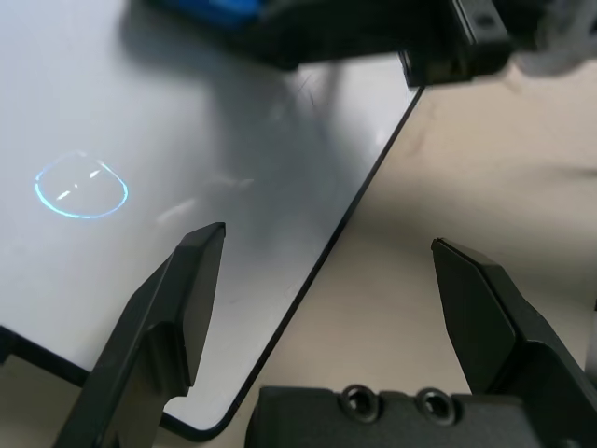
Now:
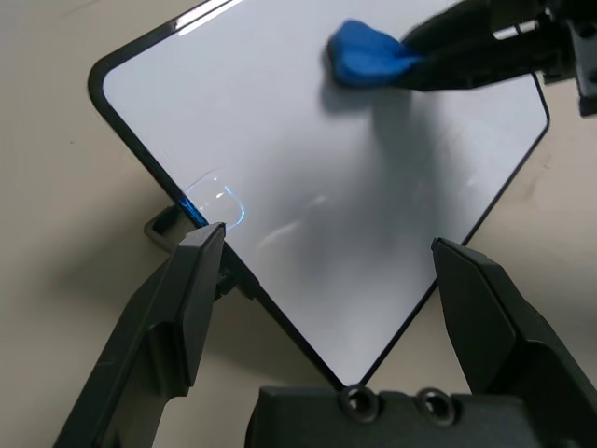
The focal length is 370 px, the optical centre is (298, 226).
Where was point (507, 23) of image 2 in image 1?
out of view
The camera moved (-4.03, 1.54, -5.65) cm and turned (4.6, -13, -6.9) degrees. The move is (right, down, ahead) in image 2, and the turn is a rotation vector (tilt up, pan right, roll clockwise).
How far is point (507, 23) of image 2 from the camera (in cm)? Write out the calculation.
In image 1: out of view, so can't triangulate
Depth ≈ 17.5 cm
